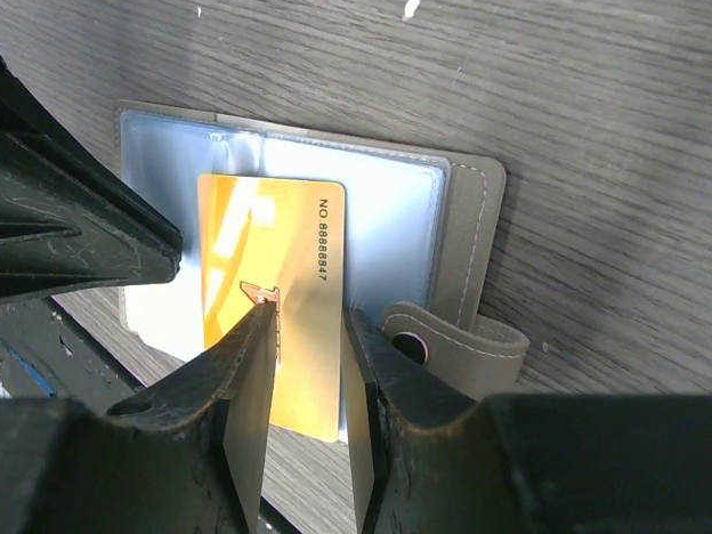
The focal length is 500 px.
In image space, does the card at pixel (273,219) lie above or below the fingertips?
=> Above
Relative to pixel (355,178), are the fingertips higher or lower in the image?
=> Lower
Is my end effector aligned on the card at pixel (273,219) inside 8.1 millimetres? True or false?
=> False
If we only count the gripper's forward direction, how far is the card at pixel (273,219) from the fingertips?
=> 2.6 centimetres
